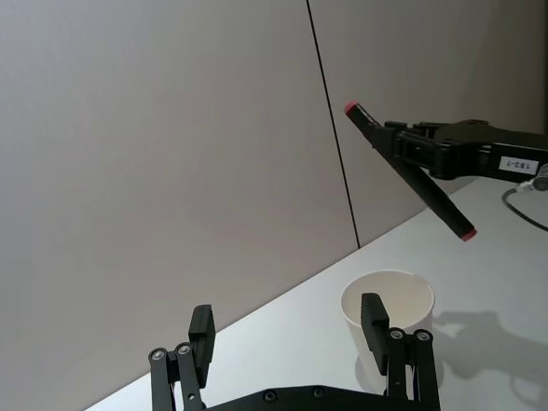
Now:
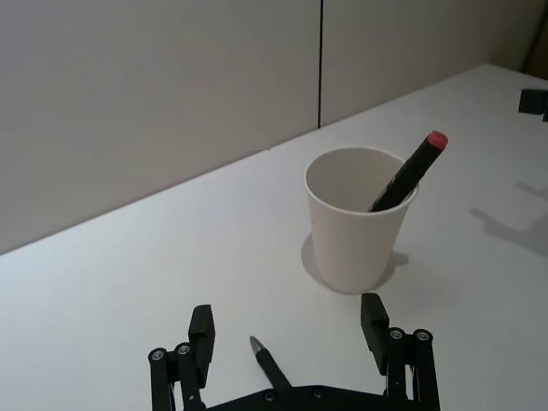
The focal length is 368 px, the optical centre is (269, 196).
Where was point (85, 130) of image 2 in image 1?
[155, 259]
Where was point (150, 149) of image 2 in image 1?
[207, 267]
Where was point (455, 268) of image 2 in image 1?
[500, 349]
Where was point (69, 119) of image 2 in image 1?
[143, 252]
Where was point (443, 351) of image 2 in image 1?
out of view
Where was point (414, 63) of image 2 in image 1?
hidden
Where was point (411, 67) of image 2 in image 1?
hidden
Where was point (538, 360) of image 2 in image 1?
out of view
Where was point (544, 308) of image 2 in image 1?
out of view
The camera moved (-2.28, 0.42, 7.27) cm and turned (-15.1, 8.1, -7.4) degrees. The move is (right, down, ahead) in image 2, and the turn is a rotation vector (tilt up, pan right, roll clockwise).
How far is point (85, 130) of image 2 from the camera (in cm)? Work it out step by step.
Same point in image 1: (155, 259)
Lens distortion: small
With the camera's turn undone = (155, 259) rotated by (15.1, -8.1, 7.4) degrees = (94, 143)
Shift in y = 143 - 130 = 13 px
Pixels from centre = 143 - 196 = -53 px
Depth = (focal length * move down - pixels from centre * move ahead) / shift = (368 * 0.42 - (-53) * 7.27) / 13 = (154.56 - (-385.31)) / 13 = 539.87 / 13 = 41.5 cm
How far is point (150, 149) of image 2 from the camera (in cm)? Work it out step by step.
Same point in image 1: (207, 267)
Lens distortion: small
With the camera's turn undone = (207, 267) rotated by (15.1, -8.1, 7.4) degrees = (150, 158)
Shift in y = 158 - 149 = 9 px, too small to triangulate
Estimated depth: about 46.3 cm
